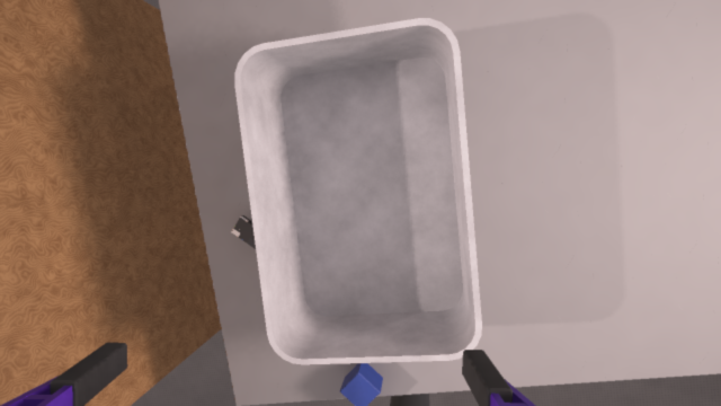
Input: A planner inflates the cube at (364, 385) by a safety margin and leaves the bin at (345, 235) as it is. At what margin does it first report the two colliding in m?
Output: 0.065 m
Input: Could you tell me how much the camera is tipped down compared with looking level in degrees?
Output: 80 deg
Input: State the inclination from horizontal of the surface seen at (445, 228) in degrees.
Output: 0 deg
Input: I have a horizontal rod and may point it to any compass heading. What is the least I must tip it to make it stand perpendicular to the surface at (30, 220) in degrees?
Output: 0 deg
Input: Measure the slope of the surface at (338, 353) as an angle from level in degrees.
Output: 88 deg
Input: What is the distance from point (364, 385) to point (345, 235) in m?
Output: 0.216 m
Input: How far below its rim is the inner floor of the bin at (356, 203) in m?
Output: 0.135 m
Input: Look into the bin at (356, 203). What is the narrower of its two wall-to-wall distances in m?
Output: 0.237 m
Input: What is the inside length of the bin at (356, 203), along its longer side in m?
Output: 0.360 m
